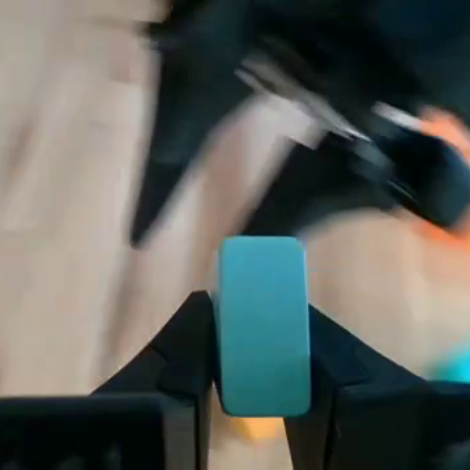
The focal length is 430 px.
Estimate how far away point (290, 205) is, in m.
0.159
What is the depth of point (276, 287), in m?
0.076
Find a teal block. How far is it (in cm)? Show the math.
Pixel: (263, 273)
Edges: (258, 237), (266, 416)
Size in pixels = √((266 - 258)² + (416 - 237)²) = 179 px
True size ≈ 3.1 cm
Depth = focal length · true size / size in pixels = 430 · 3.1 / 179 = 7.4 cm
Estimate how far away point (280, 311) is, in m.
0.074
